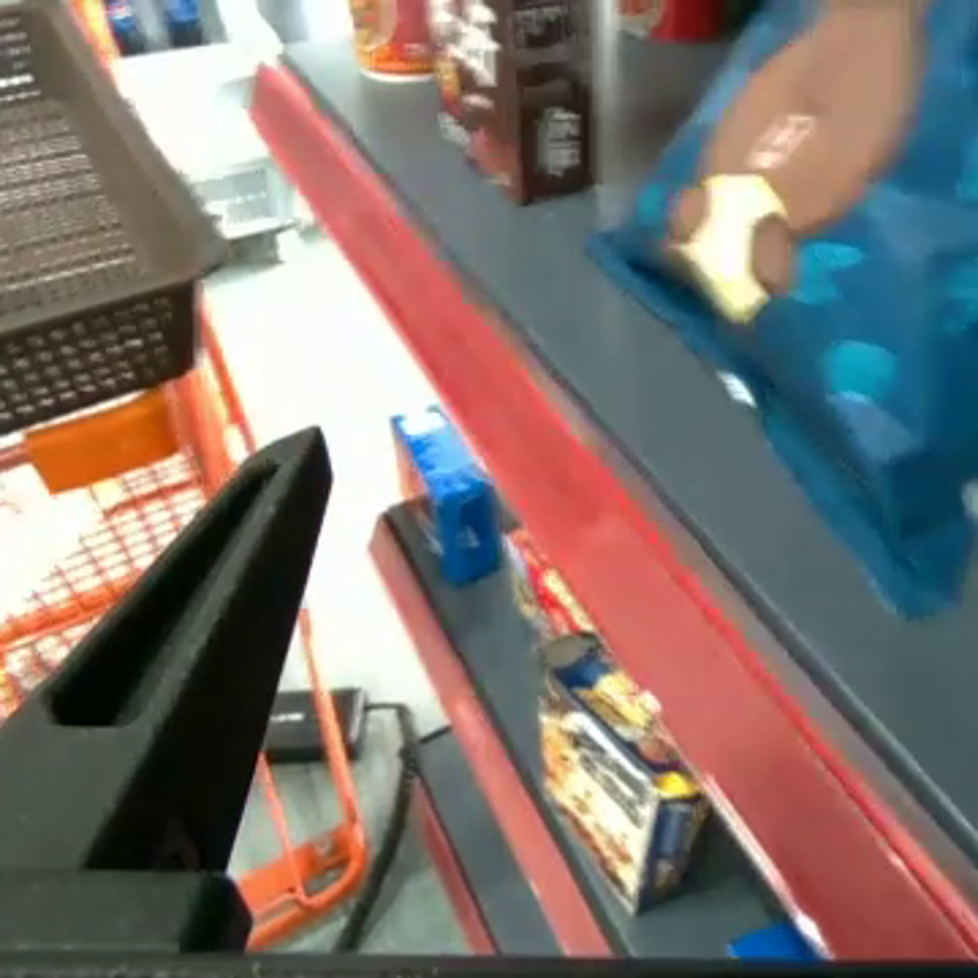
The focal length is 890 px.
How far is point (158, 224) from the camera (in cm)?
53.8
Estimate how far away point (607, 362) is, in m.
0.324
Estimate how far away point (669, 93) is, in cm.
50.7
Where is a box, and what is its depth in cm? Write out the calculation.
Location: (618, 778)
Opposite edges: (546, 645), (673, 886)
Size in pixels = sqrt((673 - 546)^2 + (886 - 645)^2) = 272 px
Real size: about 17.1 cm
Distance = focal length * real size / size in pixels = 890 * 17.1 / 272 = 56.0 cm
